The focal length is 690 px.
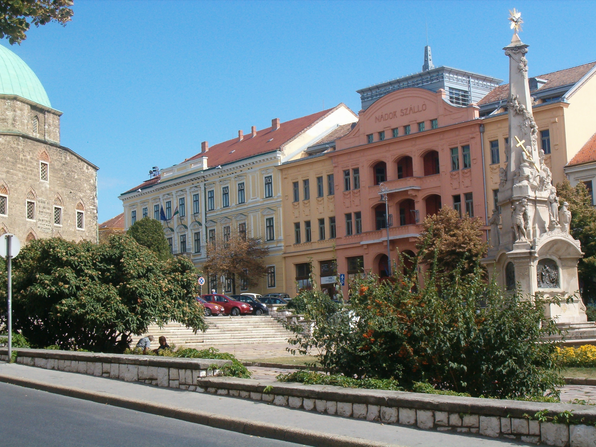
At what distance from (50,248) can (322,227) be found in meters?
37.5

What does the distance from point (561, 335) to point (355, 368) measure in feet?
9.70

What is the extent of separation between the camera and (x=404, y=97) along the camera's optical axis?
49.9m

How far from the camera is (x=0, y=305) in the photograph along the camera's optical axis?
20.8 metres

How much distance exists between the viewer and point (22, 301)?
1883 cm

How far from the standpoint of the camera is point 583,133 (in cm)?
4384

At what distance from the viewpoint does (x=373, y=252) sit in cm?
5059

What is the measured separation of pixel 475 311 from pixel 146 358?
19.1 ft

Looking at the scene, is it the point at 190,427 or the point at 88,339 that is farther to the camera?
the point at 88,339

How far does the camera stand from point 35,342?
785 inches

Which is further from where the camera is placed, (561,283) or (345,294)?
(345,294)

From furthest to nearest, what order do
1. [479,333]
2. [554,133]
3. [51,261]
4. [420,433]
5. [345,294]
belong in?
1. [345,294]
2. [554,133]
3. [51,261]
4. [479,333]
5. [420,433]

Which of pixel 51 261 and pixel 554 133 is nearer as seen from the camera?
pixel 51 261

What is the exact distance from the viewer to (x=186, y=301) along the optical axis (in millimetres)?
19969

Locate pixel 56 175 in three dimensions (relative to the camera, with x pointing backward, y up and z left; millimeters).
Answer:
(-47625, 3291, 16636)

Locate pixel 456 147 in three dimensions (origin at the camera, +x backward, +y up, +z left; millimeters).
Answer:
(-47438, 5192, -10830)

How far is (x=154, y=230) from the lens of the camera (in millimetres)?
55531

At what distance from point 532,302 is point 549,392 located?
4.55ft

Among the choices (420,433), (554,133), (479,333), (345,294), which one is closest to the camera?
(420,433)

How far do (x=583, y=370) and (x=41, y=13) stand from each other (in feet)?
42.3

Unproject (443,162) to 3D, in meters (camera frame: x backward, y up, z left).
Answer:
(-47.84, 4.23, -10.07)

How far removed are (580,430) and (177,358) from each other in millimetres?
7039

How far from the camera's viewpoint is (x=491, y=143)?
1796 inches
